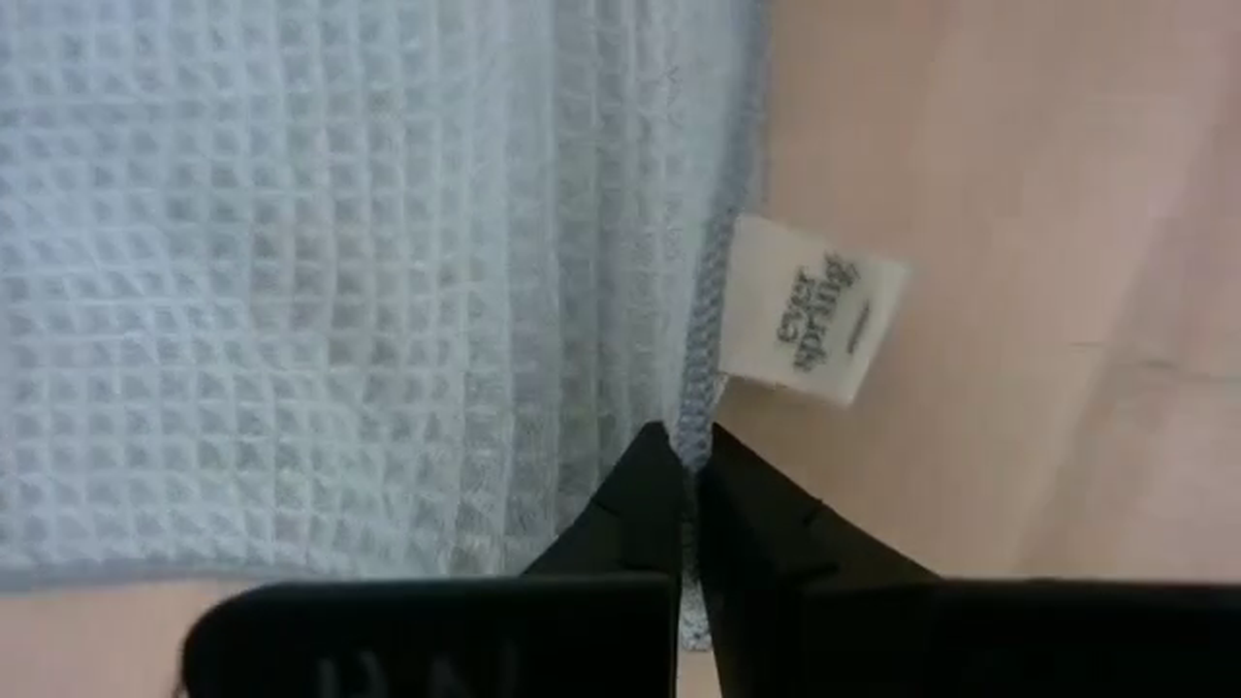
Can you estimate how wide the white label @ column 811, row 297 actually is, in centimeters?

2.9 cm

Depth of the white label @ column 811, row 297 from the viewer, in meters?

0.110 m

